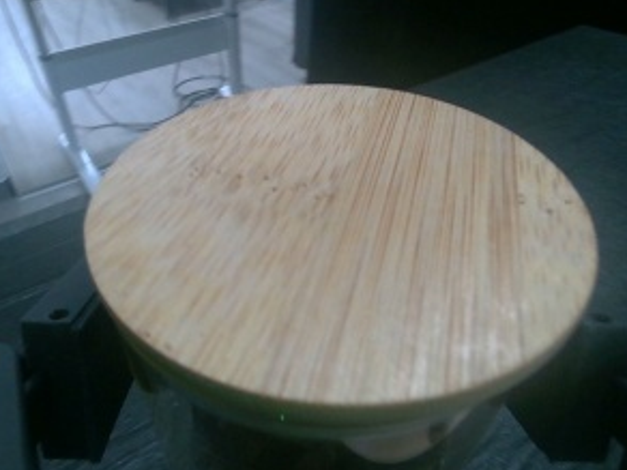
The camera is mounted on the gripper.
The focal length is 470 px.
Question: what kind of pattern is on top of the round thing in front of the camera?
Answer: streaky wood grain

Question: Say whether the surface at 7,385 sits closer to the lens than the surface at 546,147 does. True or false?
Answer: True

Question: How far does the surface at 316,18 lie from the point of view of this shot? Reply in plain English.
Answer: Seen from the camera, the surface at 316,18 lies at a depth of 1388mm.

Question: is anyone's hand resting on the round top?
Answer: no, nothing on it

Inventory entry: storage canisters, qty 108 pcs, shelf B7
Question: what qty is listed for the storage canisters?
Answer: 108 pcs

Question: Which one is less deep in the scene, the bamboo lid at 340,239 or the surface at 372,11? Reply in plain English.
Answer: Of the surface at 372,11 and the bamboo lid at 340,239, the one nearer the lens is the bamboo lid at 340,239.

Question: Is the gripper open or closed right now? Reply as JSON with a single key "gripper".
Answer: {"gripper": "open"}

